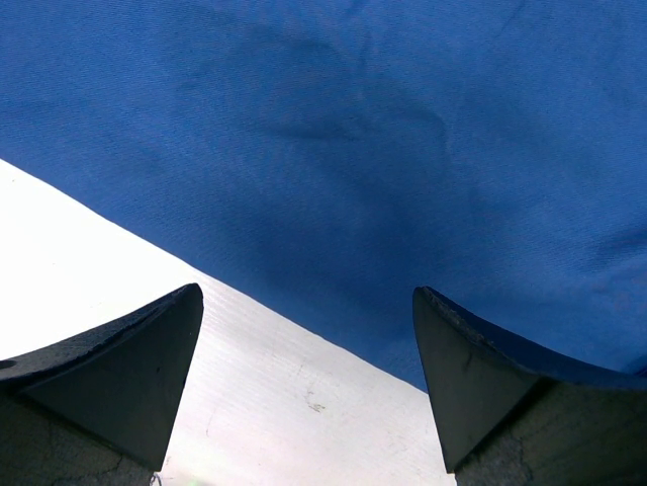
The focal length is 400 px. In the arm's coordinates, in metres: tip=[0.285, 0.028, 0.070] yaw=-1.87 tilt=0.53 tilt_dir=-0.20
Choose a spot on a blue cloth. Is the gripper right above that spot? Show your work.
Blue cloth: at (336, 156)
Going straight down, the gripper lands at: (319, 244)
Offset right in the picture ≈ 0.007 m
Offset up in the picture ≈ 0.044 m
Picture right, in the arm's axes = (cos(yaw), sin(yaw)) = (cos(-1.87), sin(-1.87)) = (-0.295, -0.956)
Picture up, in the arm's axes = (-sin(yaw), cos(yaw)) = (0.956, -0.295)
Move = offset right × picture right + offset up × picture up = 0.007 × (-0.295, -0.956) + 0.044 × (0.956, -0.295) = (0.040, -0.020) m
Target = tip + move = (0.285, 0.028) + (0.040, -0.020) = (0.325, 0.008) m
Length of the move = √(0.040² + (-0.020)²) = 0.045 m
Lined up (within 0.02 m)? 0.045 ≥ 0.02, so no
